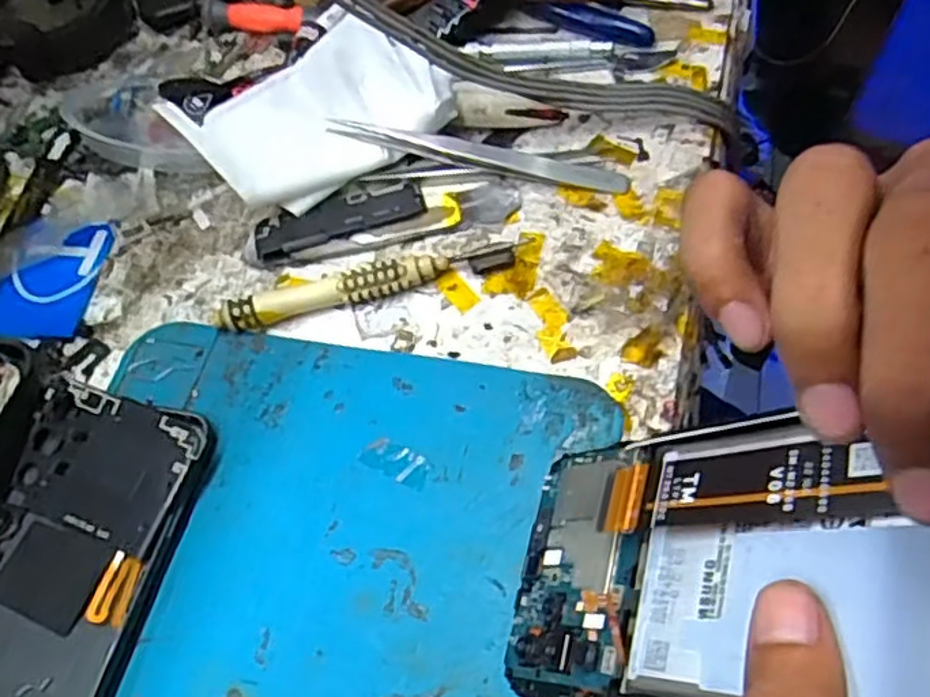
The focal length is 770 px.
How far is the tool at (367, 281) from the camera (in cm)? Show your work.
Edges: (215, 320), (518, 246)
Physical size parallel to the image plane ≈ 12.6 cm
Size in the image = sqrt((518 - 215)^2 + (320 - 246)^2) = 312 px
Depth = focal length * physical size / size in the image = 770 * 12.6 / 312 = 31.1 cm
